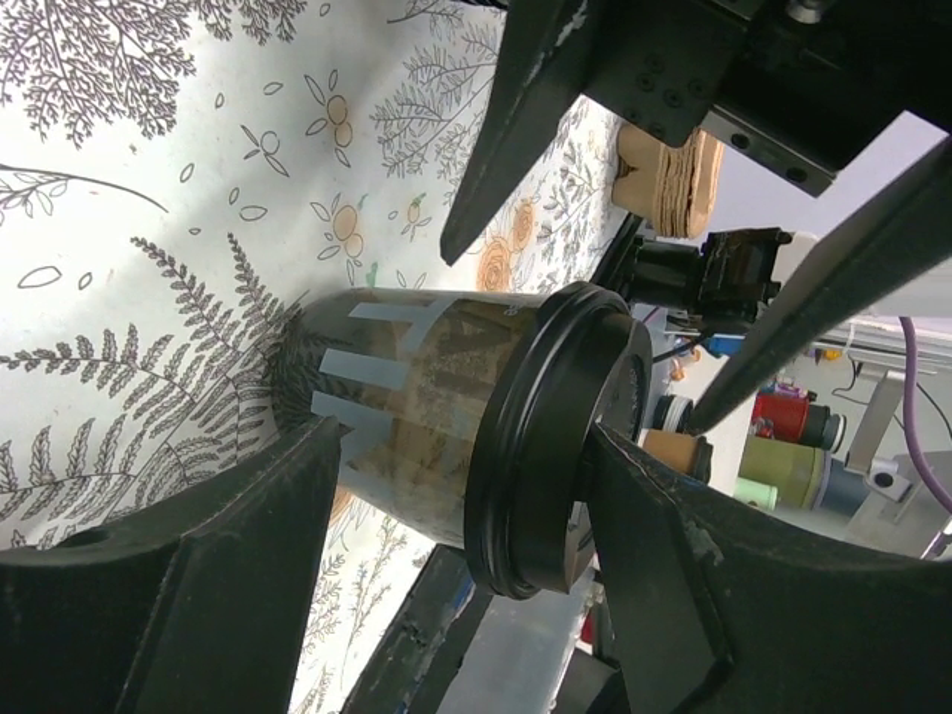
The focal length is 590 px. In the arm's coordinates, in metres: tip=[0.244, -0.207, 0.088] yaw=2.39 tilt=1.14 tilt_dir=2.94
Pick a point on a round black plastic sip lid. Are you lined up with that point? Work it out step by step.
Round black plastic sip lid: pixel (576, 371)
Spot straight below the gripper: (337, 400)
Offset right in the picture ≈ 0.006 m
Offset up in the picture ≈ 0.020 m
Picture right, in the arm's axes = (cos(yaw), sin(yaw)) = (cos(2.39), sin(2.39)) = (-0.731, 0.683)
Picture up, in the arm's axes = (-sin(yaw), cos(yaw)) = (-0.683, -0.731)
Move = offset right × picture right + offset up × picture up = 0.006 × (-0.731, 0.683) + 0.020 × (-0.683, -0.731) = (-0.018, -0.011) m
New position = tip + move = (0.244, -0.207) + (-0.018, -0.011) = (0.226, -0.218) m
Distance to move = √((-0.018)² + (-0.011)²) = 0.021 m
Lined up (within 0.02 m)? 0.021 ≥ 0.02, so no
